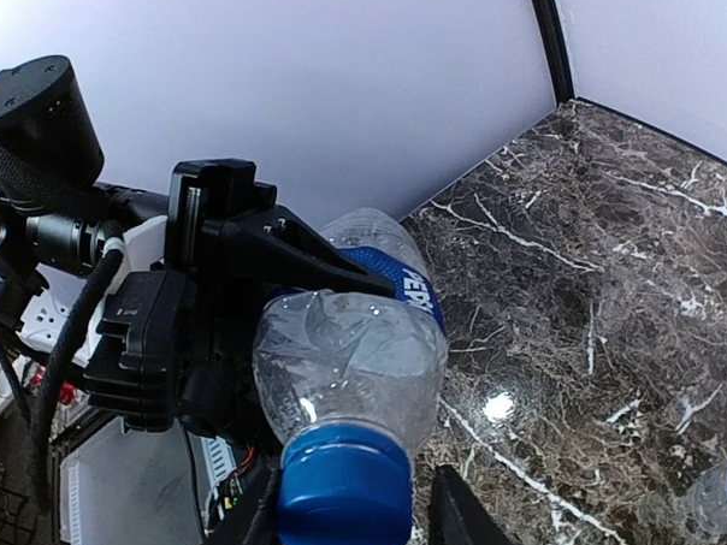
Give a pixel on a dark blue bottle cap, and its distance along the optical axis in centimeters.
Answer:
[344, 497], 7.0 centimeters

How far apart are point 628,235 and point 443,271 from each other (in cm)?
24.8

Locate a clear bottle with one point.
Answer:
(356, 347)

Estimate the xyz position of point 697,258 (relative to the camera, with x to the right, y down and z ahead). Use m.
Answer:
(0.390, -0.018, 0.373)

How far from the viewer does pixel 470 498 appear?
0.07m

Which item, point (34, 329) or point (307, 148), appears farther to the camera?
point (307, 148)

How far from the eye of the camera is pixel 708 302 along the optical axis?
1.114ft

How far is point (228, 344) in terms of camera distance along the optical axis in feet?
0.59

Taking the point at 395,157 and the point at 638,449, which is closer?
the point at 638,449

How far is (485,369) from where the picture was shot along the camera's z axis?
0.42 m

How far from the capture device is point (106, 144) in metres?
0.43

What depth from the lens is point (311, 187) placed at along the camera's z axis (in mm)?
591

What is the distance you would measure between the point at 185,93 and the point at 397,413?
18.99 inches

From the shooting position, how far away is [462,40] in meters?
0.56

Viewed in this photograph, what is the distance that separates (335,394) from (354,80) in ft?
1.70

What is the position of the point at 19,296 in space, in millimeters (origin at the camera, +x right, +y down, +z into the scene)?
(-373, 25, 339)

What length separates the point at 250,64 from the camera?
45.9 cm

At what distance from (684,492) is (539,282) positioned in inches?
11.29

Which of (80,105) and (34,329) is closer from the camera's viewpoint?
(80,105)
